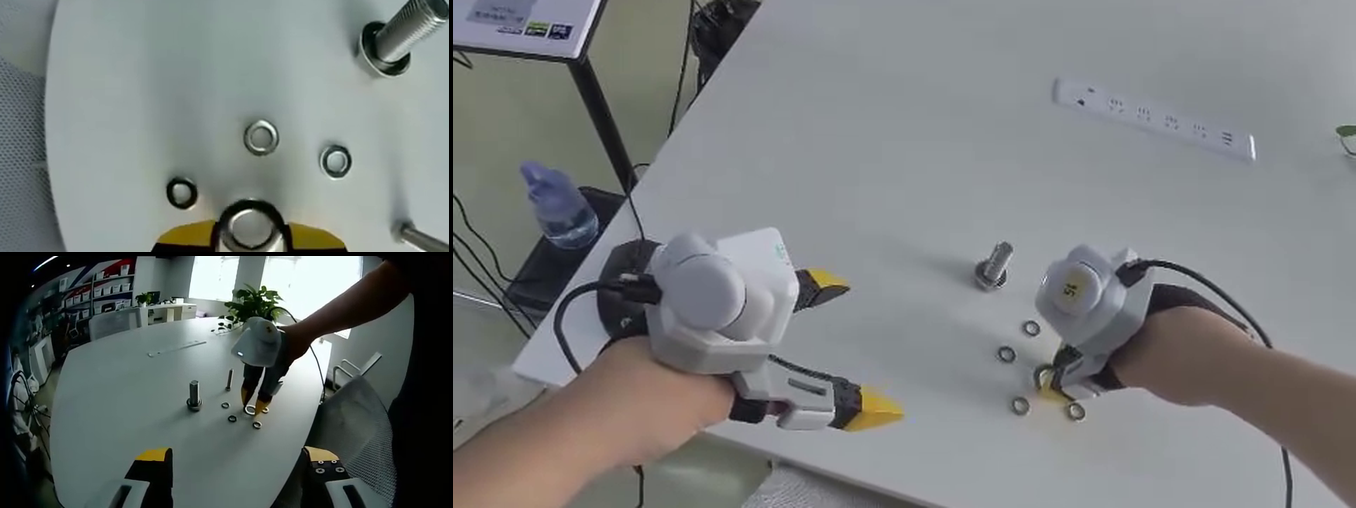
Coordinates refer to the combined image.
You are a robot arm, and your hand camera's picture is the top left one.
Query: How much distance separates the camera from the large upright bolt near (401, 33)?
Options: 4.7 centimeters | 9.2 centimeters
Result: 9.2 centimeters
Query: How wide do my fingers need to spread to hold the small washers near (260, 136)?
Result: 1.9 centimeters
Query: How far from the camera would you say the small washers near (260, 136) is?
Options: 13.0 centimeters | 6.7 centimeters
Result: 13.0 centimeters
